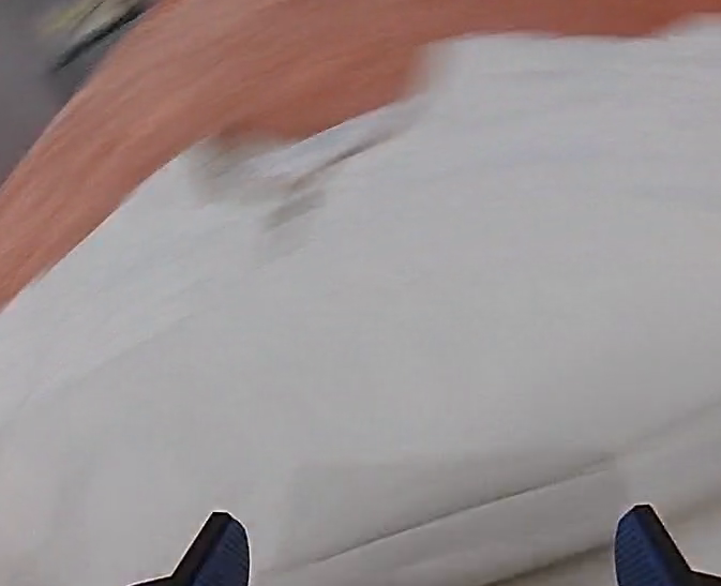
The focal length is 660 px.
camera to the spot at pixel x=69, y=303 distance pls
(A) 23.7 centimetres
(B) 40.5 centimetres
B

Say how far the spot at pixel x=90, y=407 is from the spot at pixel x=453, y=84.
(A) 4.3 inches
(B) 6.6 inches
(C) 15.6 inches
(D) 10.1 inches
D

